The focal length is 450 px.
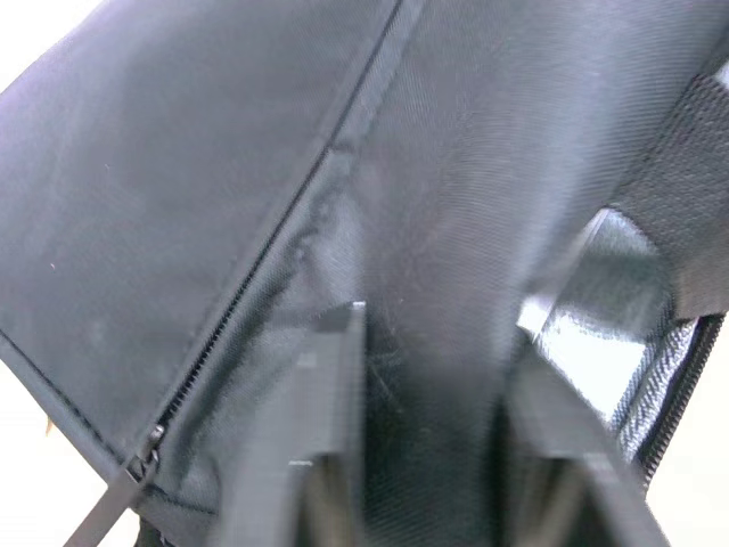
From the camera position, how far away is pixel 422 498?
0.248 feet

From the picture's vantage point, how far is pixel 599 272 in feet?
0.294

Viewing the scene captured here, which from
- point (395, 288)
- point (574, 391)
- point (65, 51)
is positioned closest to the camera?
point (574, 391)

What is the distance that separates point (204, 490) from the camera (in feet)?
0.327

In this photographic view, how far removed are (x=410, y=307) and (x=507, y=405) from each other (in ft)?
0.083

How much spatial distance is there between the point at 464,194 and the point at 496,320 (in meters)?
0.025

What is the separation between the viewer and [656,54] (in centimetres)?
8.3

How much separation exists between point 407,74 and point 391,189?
29 mm

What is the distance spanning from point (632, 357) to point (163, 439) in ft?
0.351

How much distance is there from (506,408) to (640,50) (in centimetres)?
7.0

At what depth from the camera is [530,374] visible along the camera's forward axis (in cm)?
7.2

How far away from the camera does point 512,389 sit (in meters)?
0.071

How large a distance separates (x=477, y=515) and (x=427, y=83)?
89 millimetres

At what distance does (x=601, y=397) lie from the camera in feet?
0.294

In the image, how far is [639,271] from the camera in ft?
0.304

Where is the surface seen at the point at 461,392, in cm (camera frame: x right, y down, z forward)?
(1.6, 2.0, 7.6)

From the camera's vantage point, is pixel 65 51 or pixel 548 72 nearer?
pixel 548 72

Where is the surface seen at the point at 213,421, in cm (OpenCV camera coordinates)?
(-3.5, 3.4, 10.3)

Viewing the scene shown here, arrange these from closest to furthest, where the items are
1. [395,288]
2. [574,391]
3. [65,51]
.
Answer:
[574,391], [395,288], [65,51]

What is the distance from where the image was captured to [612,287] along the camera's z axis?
0.299 ft

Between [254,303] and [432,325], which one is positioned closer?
[432,325]

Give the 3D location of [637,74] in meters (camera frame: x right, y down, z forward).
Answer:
(0.051, -0.037, 0.083)
